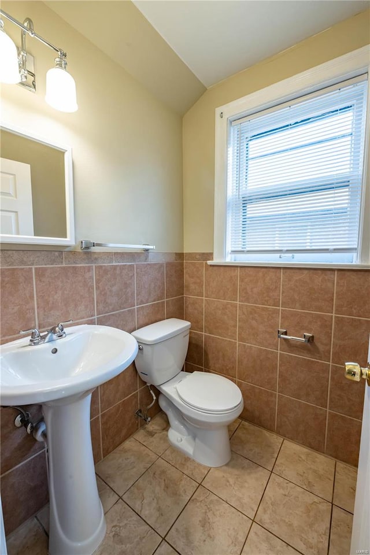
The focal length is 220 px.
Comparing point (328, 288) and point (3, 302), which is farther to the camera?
point (328, 288)

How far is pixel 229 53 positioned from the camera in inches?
52.5

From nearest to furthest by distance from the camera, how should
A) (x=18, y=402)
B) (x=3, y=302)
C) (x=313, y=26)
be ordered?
(x=18, y=402), (x=3, y=302), (x=313, y=26)

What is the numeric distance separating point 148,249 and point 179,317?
0.65 meters

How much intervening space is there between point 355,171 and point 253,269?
2.47ft

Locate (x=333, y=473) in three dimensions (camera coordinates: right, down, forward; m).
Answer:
(0.83, 1.10, 1.26)

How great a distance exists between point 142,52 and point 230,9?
0.49 m

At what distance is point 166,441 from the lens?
4.85 ft

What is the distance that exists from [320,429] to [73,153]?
2.06m

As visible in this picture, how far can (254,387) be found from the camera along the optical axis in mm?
1584

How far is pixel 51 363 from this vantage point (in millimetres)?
921

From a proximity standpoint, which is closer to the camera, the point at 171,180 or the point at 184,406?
the point at 184,406

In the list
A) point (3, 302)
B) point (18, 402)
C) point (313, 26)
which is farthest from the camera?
point (313, 26)

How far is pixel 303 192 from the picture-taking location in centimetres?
137

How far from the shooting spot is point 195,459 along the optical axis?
1350 mm

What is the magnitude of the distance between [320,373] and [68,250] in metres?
1.55

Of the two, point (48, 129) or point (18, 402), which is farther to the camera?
point (48, 129)

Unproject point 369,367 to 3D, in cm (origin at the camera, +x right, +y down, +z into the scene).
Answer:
(50, 25, 61)

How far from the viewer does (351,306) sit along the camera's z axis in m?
1.21

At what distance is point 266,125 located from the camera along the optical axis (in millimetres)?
1464

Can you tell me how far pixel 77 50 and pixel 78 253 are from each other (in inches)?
38.4

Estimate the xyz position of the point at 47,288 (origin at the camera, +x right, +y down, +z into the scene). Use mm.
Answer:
(-627, 49, 1022)

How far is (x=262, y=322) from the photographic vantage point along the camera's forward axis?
4.93 ft
